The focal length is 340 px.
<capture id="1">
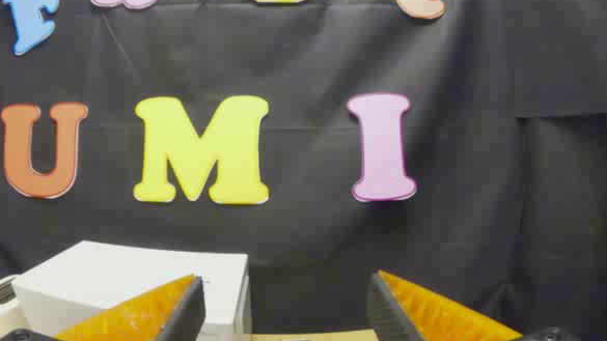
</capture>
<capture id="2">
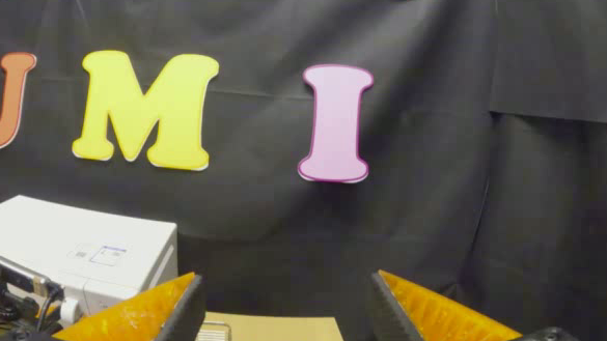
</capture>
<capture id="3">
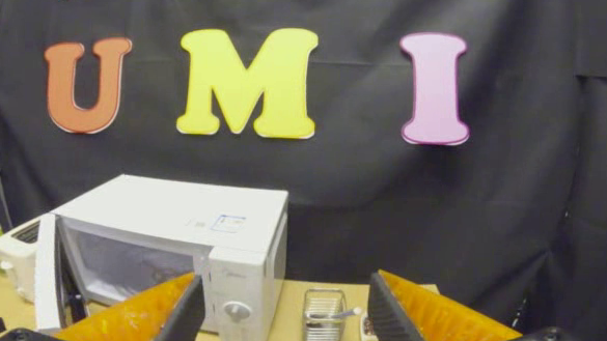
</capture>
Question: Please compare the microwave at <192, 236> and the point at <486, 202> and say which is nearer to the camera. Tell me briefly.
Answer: The microwave at <192, 236> is nearer.

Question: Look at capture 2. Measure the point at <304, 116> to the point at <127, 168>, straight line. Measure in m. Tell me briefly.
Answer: Close to 0.446 metres.

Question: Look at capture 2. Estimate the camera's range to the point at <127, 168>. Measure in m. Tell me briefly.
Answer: Somewhere near 0.715 metres.

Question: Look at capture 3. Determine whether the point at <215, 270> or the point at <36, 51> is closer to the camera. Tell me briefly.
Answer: The point at <215, 270> is closest.

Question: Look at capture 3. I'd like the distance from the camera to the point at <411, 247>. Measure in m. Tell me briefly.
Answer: Maybe 0.820 metres.

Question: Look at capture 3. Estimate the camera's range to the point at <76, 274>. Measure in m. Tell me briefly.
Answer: 0.516 metres or so.

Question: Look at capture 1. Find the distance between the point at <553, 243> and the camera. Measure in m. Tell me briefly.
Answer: The camera is 0.697 metres from the point at <553, 243>.

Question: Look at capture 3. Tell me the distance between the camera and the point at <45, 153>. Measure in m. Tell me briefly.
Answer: Somewhere near 0.711 metres.

